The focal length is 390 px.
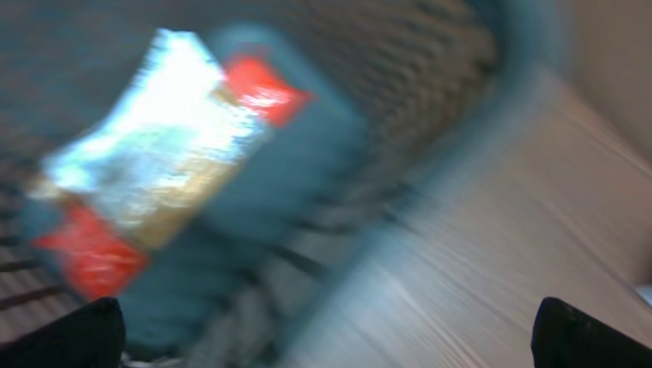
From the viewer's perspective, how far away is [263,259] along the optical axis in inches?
16.61

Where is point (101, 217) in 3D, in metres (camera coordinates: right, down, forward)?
(-0.221, 0.033, 0.378)

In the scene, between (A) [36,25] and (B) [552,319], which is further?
(A) [36,25]

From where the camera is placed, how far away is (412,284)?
47.6 centimetres

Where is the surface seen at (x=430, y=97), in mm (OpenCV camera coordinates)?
(86, -72, 324)

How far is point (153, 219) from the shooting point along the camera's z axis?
0.391 m

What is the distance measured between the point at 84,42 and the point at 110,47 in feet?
0.088

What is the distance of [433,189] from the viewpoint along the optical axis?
0.198 meters

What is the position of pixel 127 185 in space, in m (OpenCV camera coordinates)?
(-0.200, 0.001, 0.388)

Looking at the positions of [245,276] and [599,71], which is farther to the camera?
[599,71]

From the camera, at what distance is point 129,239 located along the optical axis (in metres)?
0.387

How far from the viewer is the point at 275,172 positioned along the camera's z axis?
44.4 cm

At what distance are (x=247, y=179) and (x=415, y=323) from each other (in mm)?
263

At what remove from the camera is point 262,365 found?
0.605ft

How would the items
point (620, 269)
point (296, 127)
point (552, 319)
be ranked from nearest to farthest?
point (552, 319) → point (296, 127) → point (620, 269)

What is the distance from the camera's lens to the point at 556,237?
20.31 inches

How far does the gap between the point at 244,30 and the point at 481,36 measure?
0.295 m

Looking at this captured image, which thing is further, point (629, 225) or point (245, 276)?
point (629, 225)

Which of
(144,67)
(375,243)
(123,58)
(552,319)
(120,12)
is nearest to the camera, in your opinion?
(552,319)

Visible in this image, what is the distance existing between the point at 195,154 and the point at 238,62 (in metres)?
0.124

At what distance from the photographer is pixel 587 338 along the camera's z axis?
2.80 inches

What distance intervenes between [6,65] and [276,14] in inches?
10.18

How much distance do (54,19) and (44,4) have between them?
0.049 ft
